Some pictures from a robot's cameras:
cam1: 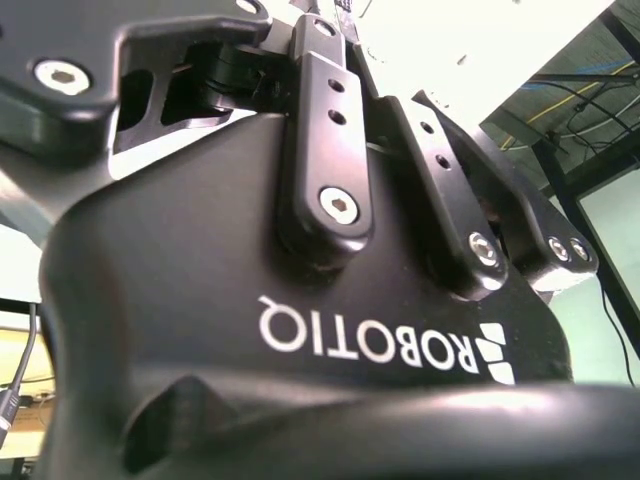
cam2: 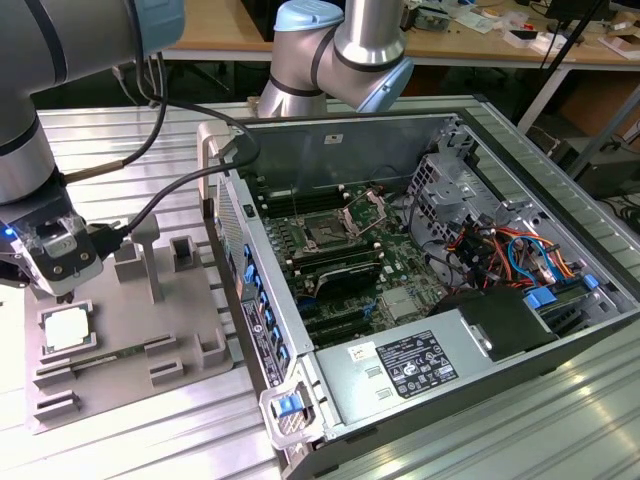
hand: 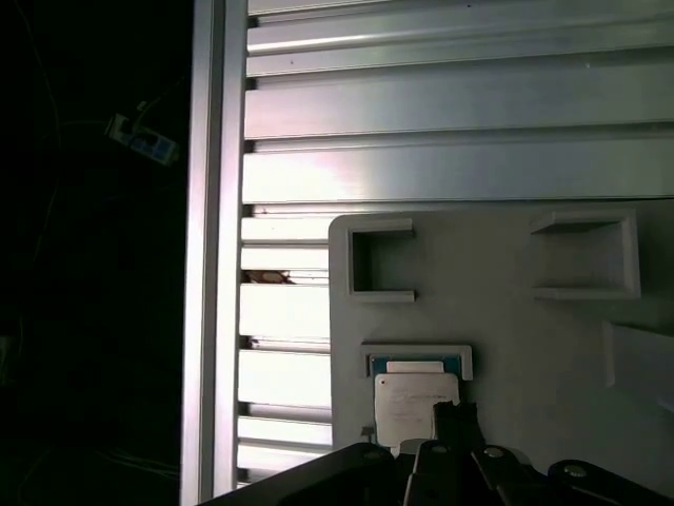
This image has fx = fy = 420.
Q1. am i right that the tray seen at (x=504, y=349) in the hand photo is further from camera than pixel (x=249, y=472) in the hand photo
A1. No

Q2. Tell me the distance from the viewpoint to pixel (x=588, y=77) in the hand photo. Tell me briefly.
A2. Somewhere near 21.7 cm.

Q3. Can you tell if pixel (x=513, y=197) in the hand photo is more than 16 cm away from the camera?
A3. Yes

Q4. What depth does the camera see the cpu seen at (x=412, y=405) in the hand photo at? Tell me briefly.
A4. That's 21.2 cm.

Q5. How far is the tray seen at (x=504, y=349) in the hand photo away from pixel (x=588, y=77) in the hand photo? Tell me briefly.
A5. Straight line: 14.9 cm.

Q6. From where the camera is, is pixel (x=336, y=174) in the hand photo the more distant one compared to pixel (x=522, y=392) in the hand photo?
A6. Yes

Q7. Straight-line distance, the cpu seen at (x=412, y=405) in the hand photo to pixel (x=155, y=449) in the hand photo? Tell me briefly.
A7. roughly 123.8 cm

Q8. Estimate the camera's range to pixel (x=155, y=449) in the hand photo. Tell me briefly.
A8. Estimated at 120.6 cm.

